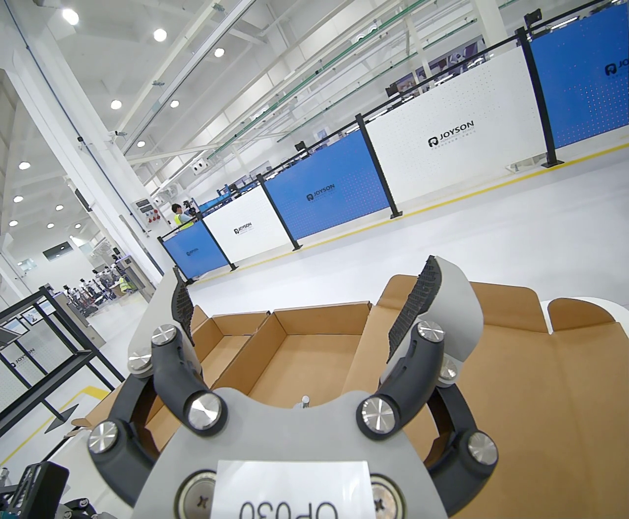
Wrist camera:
the cardboard box at (315, 354) vs the surface at (303, 81) closest:
The cardboard box at (315, 354)
the surface at (497, 21) distance from lens:
1.81 meters
camera depth of the surface at (259, 302):
2.23 meters
the surface at (541, 360) depth (from camera):
0.23 meters
the surface at (332, 355) or the surface at (271, 305) in front:
The surface at (332, 355)
